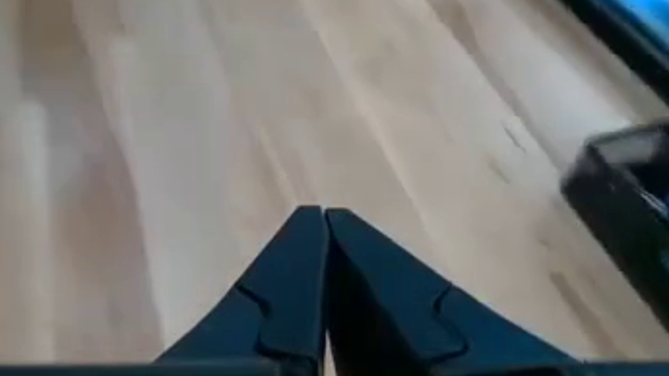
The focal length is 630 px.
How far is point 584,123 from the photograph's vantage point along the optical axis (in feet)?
1.248

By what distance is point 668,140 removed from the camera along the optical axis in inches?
13.05

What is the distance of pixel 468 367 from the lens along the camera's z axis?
6.0cm

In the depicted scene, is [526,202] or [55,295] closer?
[55,295]

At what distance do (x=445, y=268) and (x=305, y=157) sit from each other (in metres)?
0.092

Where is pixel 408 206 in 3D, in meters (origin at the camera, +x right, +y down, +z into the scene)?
(0.036, 0.009, 0.325)

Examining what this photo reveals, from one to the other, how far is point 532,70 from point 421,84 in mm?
75

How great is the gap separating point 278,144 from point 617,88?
218mm

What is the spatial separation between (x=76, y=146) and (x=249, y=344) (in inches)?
11.68

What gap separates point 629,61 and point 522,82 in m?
0.078

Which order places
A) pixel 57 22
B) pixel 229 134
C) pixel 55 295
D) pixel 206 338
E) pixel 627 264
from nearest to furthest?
pixel 206 338 < pixel 55 295 < pixel 627 264 < pixel 229 134 < pixel 57 22

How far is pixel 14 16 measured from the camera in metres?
0.391

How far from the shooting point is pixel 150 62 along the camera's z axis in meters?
0.375

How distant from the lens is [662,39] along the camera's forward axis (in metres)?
0.415

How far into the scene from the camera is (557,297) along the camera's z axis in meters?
0.302

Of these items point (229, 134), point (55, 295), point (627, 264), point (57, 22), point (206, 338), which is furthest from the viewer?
point (57, 22)

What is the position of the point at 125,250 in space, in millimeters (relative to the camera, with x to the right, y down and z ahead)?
(-98, 29, 289)

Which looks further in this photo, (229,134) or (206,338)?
(229,134)

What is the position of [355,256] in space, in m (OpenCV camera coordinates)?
(0.003, 0.009, 0.086)

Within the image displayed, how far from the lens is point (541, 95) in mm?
392

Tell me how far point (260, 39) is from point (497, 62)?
0.501 feet

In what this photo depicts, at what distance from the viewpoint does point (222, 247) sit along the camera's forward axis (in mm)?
297

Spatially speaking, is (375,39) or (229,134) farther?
(375,39)
